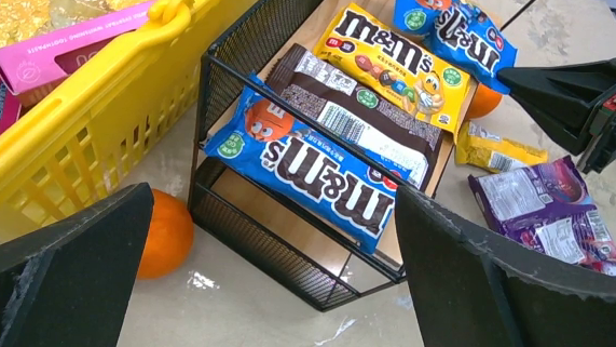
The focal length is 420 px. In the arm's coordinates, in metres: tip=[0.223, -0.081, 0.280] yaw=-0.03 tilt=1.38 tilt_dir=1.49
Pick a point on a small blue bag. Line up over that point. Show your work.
Small blue bag: at (262, 143)
Going straight down, the gripper lands at: (203, 304)
Gap right in the picture ≈ 0.012 m
Gap up in the picture ≈ 0.067 m
Picture right, in the arm's axes = (cos(yaw), sin(yaw)) = (cos(-0.03), sin(-0.03)) = (1.000, -0.030)
Picture up, in the arm's axes = (-sin(yaw), cos(yaw)) = (0.030, 1.000)
Move = gap right × picture right + gap up × picture up = 0.012 × (1.000, -0.030) + 0.067 × (0.030, 1.000) = (0.014, 0.067) m
New position = tip + move = (0.223, -0.081) + (0.014, 0.067) = (0.237, -0.014) m
Distance to move = √(0.014² + 0.067²) = 0.068 m
Lined up already (within 0.02 m)? 0.068 ≥ 0.02, so no
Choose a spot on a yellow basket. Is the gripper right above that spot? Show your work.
Yellow basket: at (40, 151)
Going straight down, the gripper lands at: (203, 304)
Gap right in the picture ≈ -0.089 m
Gap up in the picture ≈ 0.024 m
Picture right, in the arm's axes = (cos(yaw), sin(yaw)) = (cos(-0.03), sin(-0.03)) = (1.000, -0.030)
Picture up, in the arm's axes = (-sin(yaw), cos(yaw)) = (0.030, 1.000)
Move = gap right × picture right + gap up × picture up = -0.089 × (1.000, -0.030) + 0.024 × (0.030, 1.000) = (-0.088, 0.027) m
New position = tip + move = (0.223, -0.081) + (-0.088, 0.027) = (0.135, -0.054) m
Distance to move = √((-0.088)² + 0.027²) = 0.092 m
Lined up (within 0.02 m)? 0.092 ≥ 0.02, so no
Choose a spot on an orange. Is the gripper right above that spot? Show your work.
Orange: at (172, 229)
Going straight down, the gripper lands at: (203, 304)
Gap right in the picture ≈ -0.035 m
Gap up in the picture ≈ 0.048 m
Picture right, in the arm's axes = (cos(yaw), sin(yaw)) = (cos(-0.03), sin(-0.03)) = (1.000, -0.030)
Picture up, in the arm's axes = (-sin(yaw), cos(yaw)) = (0.030, 1.000)
Move = gap right × picture right + gap up × picture up = -0.035 × (1.000, -0.030) + 0.048 × (0.030, 1.000) = (-0.034, 0.049) m
New position = tip + move = (0.223, -0.081) + (-0.034, 0.049) = (0.189, -0.032) m
Distance to move = √((-0.034)² + 0.049²) = 0.060 m
Lined up (within 0.02 m)? 0.060 ≥ 0.02, so no
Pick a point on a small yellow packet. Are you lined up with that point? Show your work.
Small yellow packet: at (480, 148)
Going straight down, the gripper lands at: (203, 304)
Gap right in the picture ≈ 0.319 m
Gap up in the picture ≈ 0.191 m
Picture right, in the arm's axes = (cos(yaw), sin(yaw)) = (cos(-0.03), sin(-0.03)) = (1.000, -0.030)
Picture up, in the arm's axes = (-sin(yaw), cos(yaw)) = (0.030, 1.000)
Move = gap right × picture right + gap up × picture up = 0.319 × (1.000, -0.030) + 0.191 × (0.030, 1.000) = (0.325, 0.181) m
New position = tip + move = (0.223, -0.081) + (0.325, 0.181) = (0.548, 0.100) m
Distance to move = √(0.325² + 0.181²) = 0.372 m
Lined up (within 0.02 m)? 0.372 ≥ 0.02, so no
